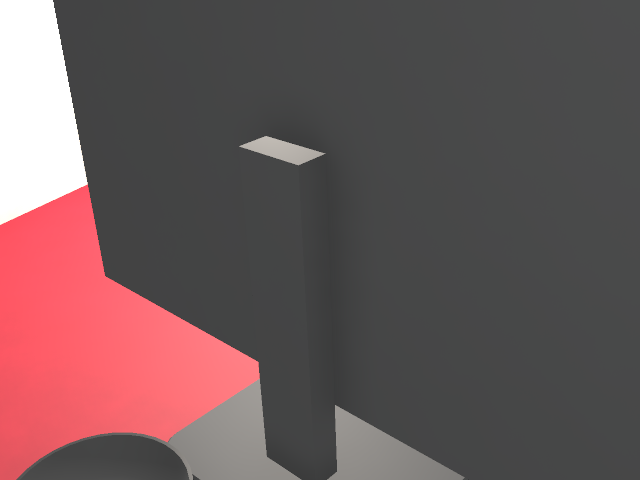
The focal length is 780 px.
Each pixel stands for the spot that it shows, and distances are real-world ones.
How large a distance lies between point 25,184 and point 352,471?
0.702 meters

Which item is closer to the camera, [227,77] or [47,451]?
[227,77]

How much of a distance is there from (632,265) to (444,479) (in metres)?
0.293

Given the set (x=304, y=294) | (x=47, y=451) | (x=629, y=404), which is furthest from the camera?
(x=47, y=451)

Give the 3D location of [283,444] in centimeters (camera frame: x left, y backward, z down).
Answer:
(2.9, -61.4, 16.1)

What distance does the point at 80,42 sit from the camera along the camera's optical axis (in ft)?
2.145

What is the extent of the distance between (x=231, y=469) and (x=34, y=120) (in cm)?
66.6

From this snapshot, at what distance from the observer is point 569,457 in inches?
17.78

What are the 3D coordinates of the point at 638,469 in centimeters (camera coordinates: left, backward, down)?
(-17.2, -42.1, 12.4)

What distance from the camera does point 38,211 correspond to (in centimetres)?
111.3

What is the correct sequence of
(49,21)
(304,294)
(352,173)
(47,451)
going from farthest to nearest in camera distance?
1. (49,21)
2. (47,451)
3. (304,294)
4. (352,173)

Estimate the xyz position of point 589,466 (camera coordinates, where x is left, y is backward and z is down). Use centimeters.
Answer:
(-15.4, -44.4, 12.9)

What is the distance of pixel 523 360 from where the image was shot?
44.9 cm

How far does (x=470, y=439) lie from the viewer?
1.652ft

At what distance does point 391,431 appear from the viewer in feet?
1.827

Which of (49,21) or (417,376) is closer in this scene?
(417,376)

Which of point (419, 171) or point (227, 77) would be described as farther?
point (227, 77)

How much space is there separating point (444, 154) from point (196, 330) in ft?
1.519

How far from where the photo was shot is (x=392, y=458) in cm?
63.1

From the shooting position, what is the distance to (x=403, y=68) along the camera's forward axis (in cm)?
43.2

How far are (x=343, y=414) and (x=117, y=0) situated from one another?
1.275 feet

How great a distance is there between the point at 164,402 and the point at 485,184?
420 mm

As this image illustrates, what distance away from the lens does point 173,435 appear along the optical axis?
666 millimetres
